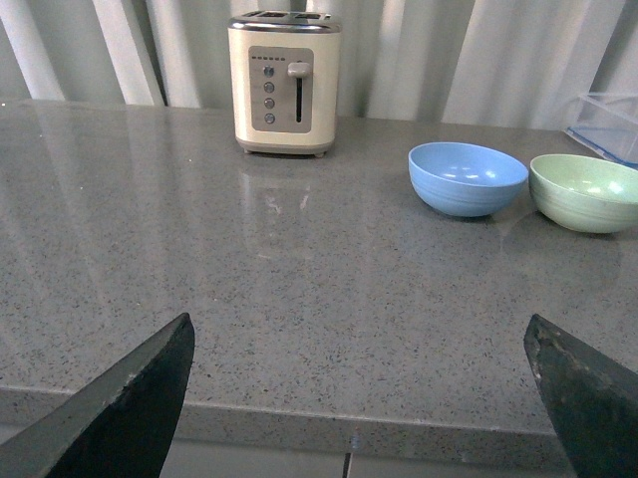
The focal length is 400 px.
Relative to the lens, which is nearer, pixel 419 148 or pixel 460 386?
pixel 460 386

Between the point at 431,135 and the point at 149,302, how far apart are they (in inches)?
23.33

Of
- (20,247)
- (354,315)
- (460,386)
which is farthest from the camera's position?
(20,247)

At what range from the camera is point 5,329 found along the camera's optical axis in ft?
0.95

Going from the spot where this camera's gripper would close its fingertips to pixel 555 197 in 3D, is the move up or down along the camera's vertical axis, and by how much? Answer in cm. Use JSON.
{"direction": "up", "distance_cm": 7.1}

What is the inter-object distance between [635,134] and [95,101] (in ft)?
3.34

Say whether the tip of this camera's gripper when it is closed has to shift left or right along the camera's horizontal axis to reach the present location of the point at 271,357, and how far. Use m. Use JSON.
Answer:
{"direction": "left", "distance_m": 0.042}

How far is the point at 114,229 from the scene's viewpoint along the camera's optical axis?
414mm

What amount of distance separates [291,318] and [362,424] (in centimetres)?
9.9

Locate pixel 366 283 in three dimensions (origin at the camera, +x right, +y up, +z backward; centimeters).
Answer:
(4.1, -3.4, -34.9)

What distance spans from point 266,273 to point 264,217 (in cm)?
10.4

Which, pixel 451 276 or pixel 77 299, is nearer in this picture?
pixel 77 299

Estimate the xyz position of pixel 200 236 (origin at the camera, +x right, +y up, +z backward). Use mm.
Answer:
(-121, 9, -407)

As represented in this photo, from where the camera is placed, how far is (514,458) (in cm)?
24.1

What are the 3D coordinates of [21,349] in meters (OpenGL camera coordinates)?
(-0.207, -0.073, -0.275)

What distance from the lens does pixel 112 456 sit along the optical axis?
67 mm

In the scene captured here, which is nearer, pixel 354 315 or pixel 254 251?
pixel 354 315

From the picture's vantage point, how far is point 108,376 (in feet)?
0.24

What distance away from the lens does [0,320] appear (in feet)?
0.97

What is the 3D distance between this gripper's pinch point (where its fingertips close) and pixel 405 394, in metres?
0.17

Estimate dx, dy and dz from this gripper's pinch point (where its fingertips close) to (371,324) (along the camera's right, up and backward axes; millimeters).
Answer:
(31, -40, -204)

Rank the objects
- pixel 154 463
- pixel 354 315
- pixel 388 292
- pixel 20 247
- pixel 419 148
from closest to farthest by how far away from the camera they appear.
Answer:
pixel 154 463, pixel 354 315, pixel 388 292, pixel 20 247, pixel 419 148

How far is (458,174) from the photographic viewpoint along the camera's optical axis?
20.00 inches

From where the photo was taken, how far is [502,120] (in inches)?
31.60

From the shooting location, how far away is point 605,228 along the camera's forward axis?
40.6 cm

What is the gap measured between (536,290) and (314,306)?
0.651 feet

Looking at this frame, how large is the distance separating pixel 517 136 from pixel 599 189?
1.008ft
